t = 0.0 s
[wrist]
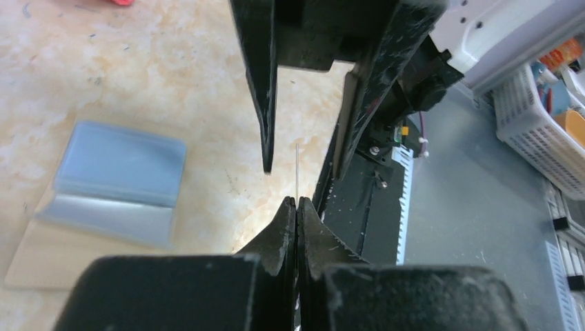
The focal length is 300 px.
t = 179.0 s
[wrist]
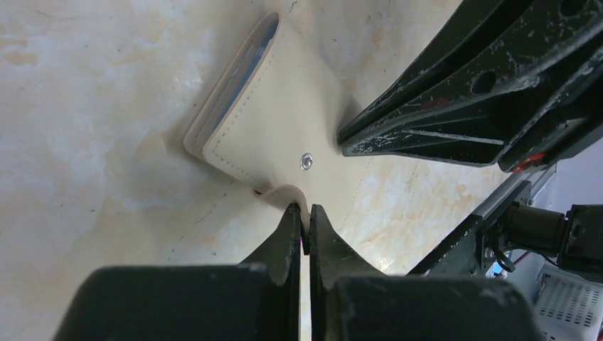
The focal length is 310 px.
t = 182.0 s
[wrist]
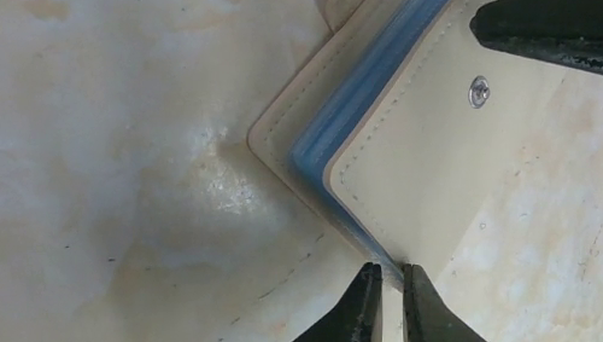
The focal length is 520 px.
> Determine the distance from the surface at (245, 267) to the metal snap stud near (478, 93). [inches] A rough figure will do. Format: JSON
{"answer_in": 3}
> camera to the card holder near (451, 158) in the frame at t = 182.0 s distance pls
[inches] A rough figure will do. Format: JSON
{"answer_in": 6}
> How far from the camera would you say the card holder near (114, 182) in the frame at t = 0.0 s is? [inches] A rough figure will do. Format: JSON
{"answer_in": 10}
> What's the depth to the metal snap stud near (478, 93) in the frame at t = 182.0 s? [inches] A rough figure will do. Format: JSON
{"answer_in": 6}
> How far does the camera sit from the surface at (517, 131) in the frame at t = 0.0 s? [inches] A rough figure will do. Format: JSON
{"answer_in": 25}
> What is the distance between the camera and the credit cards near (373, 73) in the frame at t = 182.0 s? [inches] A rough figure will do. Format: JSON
{"answer_in": 6}
